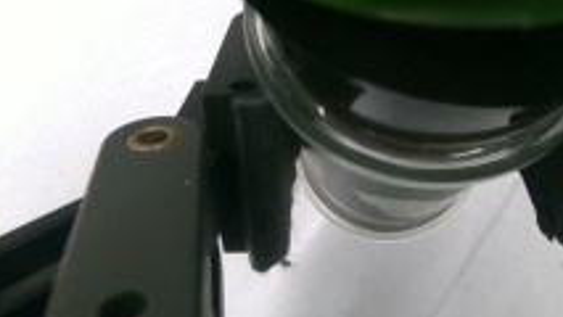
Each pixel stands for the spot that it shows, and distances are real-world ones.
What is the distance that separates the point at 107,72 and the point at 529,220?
147 millimetres

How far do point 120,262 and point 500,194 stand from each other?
14.6cm

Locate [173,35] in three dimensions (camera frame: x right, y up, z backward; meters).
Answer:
(-0.037, 0.043, -0.203)

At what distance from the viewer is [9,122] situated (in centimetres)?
19.8

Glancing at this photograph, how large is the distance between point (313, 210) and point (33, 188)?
0.286 ft

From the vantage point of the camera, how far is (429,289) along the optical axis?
6.77 inches

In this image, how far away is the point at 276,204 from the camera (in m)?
0.08

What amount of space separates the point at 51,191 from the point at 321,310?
0.299 feet

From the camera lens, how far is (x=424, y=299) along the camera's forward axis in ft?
0.56

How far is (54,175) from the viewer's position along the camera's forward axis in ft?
0.63

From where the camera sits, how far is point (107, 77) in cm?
20.0

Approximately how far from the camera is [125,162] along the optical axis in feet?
0.24

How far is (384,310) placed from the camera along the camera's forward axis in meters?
0.17

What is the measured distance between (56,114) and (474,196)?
0.14 metres

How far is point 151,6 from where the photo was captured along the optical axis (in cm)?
20.6

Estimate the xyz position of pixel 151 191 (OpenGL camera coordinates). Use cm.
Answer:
(-1.4, -0.4, -6.9)

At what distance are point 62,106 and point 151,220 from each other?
148 millimetres

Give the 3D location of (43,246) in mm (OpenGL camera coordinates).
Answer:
(-28, -10, -75)
